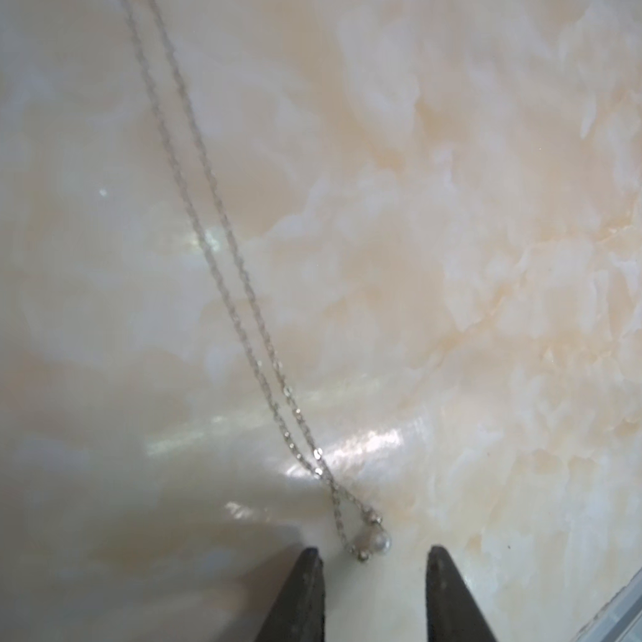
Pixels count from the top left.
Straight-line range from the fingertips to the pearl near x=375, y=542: 1.3 cm.
